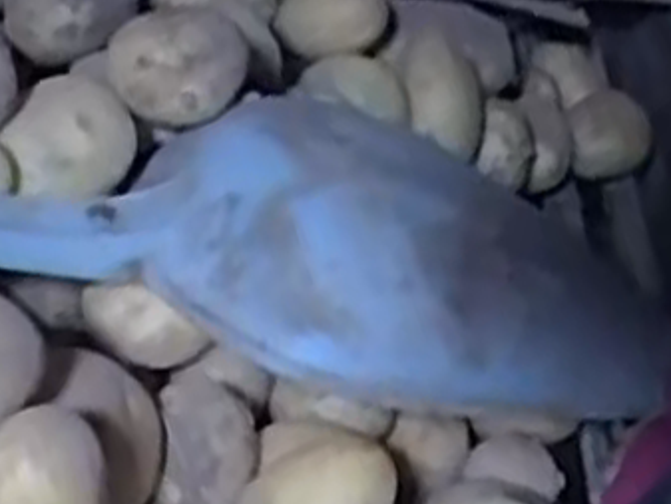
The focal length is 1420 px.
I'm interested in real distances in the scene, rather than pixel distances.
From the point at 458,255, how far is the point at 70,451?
0.156m

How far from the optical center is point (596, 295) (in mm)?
523

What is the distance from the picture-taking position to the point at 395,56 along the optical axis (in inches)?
26.50

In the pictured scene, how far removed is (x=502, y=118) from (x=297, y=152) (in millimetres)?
225

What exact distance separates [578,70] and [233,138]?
1.239ft

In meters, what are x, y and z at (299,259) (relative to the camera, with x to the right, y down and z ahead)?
(-0.011, 0.003, 0.450)

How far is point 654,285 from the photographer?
0.714 metres

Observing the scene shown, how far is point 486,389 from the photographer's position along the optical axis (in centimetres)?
47.4

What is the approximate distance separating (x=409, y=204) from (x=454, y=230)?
0.062 ft

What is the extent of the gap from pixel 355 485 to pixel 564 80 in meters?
0.423

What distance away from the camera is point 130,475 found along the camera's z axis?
42.8cm

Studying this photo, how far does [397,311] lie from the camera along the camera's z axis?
0.450 metres

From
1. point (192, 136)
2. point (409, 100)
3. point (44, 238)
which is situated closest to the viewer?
point (44, 238)

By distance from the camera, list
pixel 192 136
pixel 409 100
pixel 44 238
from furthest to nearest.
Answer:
1. pixel 409 100
2. pixel 192 136
3. pixel 44 238

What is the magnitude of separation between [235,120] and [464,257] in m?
0.097

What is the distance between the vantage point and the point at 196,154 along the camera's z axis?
49.5cm

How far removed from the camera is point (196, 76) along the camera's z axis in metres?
0.482

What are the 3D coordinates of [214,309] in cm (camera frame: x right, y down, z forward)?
(-3.8, 1.8, 44.5)

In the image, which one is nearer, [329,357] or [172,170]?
[329,357]

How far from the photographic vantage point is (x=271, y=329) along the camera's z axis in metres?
0.446

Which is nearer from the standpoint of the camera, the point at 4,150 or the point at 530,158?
the point at 4,150

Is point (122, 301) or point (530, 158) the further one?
point (530, 158)

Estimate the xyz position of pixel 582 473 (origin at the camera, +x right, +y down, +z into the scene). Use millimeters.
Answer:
(98, 88, 566)
